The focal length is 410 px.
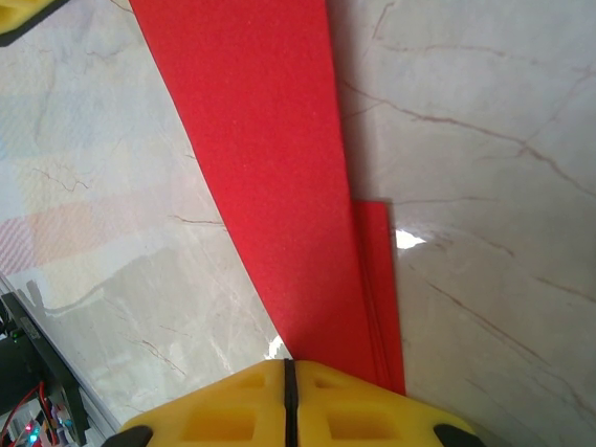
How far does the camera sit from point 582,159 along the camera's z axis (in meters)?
0.045

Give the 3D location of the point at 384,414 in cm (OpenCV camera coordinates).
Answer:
(1.4, 3.1, 6.8)

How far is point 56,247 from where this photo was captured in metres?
0.228

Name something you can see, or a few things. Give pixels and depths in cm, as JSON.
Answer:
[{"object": "long red strip", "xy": [270, 131], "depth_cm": 7.4}]

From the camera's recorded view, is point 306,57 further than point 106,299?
No

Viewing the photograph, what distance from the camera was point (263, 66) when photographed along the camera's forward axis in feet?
0.233

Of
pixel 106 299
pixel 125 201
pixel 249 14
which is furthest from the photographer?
pixel 106 299

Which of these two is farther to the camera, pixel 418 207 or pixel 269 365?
pixel 269 365

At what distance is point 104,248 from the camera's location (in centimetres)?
16.9

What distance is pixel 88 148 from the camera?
0.484ft

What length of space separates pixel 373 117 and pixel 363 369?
4.5 cm

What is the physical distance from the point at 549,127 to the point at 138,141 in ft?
0.340

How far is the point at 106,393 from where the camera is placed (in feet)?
0.813

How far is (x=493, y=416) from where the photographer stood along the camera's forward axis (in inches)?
2.45

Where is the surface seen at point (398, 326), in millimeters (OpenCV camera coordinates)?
(17, 17, 70)

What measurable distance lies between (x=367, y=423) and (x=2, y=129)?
0.869ft

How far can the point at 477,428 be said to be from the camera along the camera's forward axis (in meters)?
0.065

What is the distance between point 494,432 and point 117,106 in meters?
0.122
